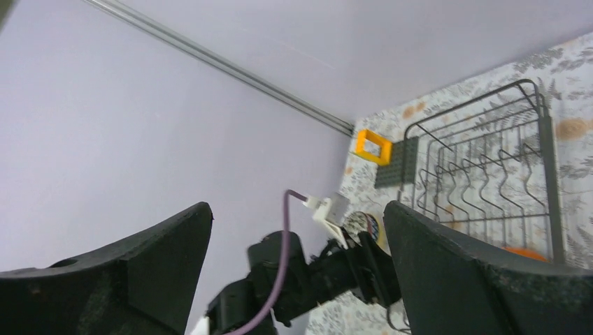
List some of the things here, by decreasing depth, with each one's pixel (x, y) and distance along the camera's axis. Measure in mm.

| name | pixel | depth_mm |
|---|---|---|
| yellow plastic frame | [385, 145] | 830 |
| dark green square | [389, 175] | 801 |
| black wire dish rack | [484, 169] | 589 |

